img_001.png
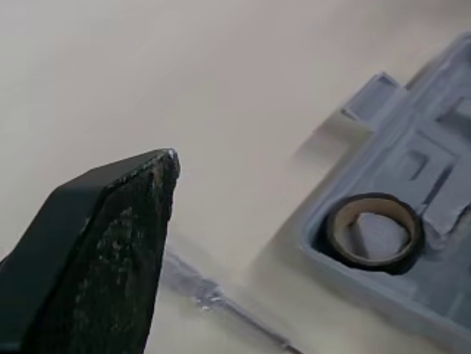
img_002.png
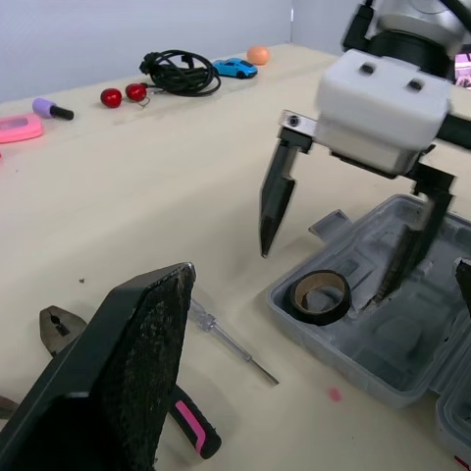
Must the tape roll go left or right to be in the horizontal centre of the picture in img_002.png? Left
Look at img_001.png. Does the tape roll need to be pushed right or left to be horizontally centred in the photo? Left
